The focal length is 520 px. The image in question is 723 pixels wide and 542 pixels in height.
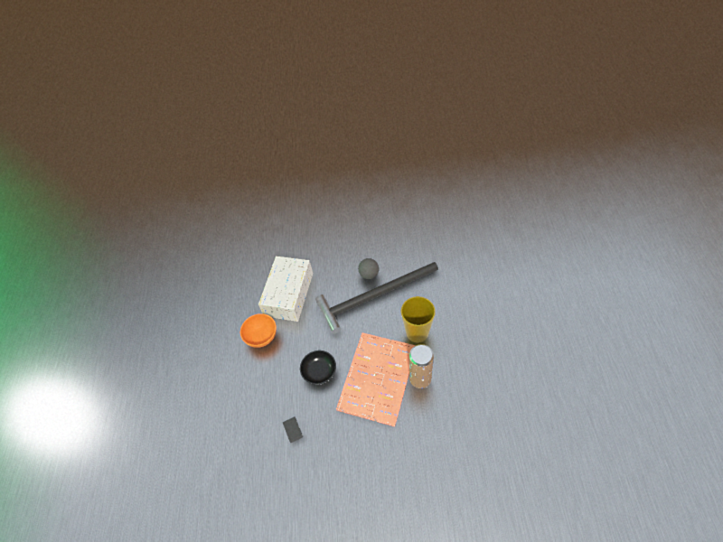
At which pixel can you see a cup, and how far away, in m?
(417,315), 1.301 m

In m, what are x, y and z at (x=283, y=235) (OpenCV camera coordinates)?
(-0.230, -0.105, 1.526)

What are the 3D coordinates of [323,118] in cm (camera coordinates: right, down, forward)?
(-13.4, -53.1, 180.8)

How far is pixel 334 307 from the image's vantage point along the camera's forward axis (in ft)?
4.41

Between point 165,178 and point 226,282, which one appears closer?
point 226,282

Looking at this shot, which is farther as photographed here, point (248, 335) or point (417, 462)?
point (248, 335)

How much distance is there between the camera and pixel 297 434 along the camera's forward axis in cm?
117.1

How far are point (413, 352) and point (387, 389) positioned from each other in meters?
0.14

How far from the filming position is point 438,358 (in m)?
1.27

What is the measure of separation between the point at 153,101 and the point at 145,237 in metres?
0.66

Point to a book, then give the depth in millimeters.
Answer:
(376, 379), 1240 millimeters

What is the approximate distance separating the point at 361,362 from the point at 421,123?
898mm

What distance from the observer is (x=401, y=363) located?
1.26 m

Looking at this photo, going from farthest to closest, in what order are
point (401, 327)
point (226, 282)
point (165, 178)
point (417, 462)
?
point (165, 178) > point (226, 282) > point (401, 327) > point (417, 462)

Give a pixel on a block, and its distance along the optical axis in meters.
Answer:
(292, 429), 1.179 meters

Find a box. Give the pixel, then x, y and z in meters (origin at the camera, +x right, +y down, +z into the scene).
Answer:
(286, 288), at (-0.195, 0.046, 1.342)

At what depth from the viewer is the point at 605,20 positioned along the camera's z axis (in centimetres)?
201.4

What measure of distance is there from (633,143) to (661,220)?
0.32m

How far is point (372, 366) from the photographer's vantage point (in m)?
1.26

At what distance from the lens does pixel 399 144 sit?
170.8 cm

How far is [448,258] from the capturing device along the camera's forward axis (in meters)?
1.43
